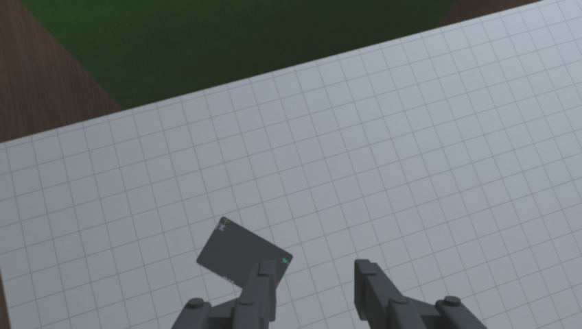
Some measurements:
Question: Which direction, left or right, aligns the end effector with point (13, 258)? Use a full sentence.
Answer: To bring the tool in line with point (13, 258), nudge it left.

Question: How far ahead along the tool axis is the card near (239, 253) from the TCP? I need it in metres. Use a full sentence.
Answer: The approach depth from the fingertips to the card near (239, 253) is about 0.262 m.

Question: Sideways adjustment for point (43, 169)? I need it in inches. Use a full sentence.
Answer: The left-right offset of point (43, 169) with respect to the end effector is 10.5 in to the left.

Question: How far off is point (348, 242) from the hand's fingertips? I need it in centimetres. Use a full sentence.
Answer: Distance from the claw tips to point (348, 242) is estimated at 28.6 cm.

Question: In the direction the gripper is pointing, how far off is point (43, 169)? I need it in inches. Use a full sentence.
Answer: Point (43, 169) lies ahead of the gripper tips, along the gripper axis, by 10.8 in.

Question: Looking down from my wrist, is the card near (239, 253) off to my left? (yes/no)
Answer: yes

